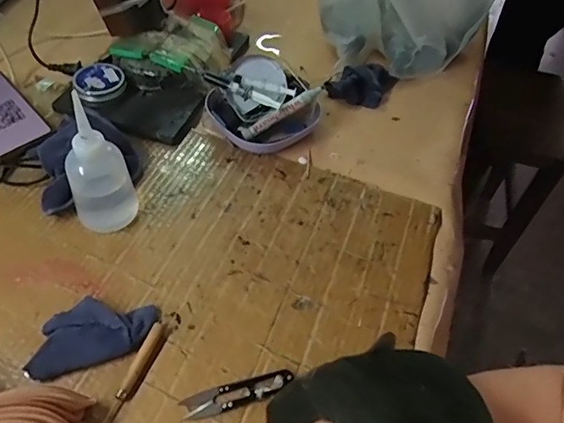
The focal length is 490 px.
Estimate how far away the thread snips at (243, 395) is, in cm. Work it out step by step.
Opposite edges: (186, 410), (294, 377)
Physical size: about 10.1 cm
Apparent size = sqrt((294 - 186)^2 + (410 - 377)^2) = 113 px
Depth = focal length * physical size / apparent size = 490 * 10.1 / 113 = 43.8 cm
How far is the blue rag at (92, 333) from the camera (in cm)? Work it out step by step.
Opposite edges: (26, 363), (159, 320)
Physical size: about 13.2 cm
Apparent size = sqrt((159 - 26)^2 + (363 - 320)^2) = 140 px
Depth = focal length * physical size / apparent size = 490 * 13.2 / 140 = 46.2 cm
